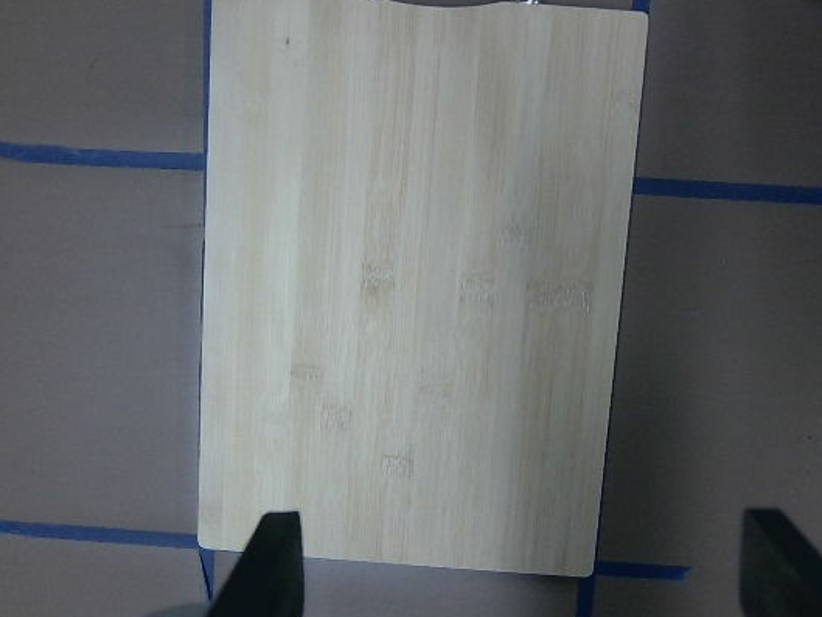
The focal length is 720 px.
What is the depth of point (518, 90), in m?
0.41
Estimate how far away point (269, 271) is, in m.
0.42
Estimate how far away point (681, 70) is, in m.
0.41
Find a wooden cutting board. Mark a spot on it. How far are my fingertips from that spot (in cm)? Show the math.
Where the fingertips would meet: pixel (515, 528), depth ≈ 16.0 cm
Wooden cutting board: pixel (418, 167), depth ≈ 41.0 cm
Forward = object depth - fingertip depth = 41.0 - 16.0 = 25.0 cm
Right of the fingertips ≈ -3.6 cm
Down from the fingertips ≈ -11.6 cm
Straight-line distance = √(forward² + right² + down²) = √(25.0² + (-3.6)² + (-11.6)²) = 27.8 cm
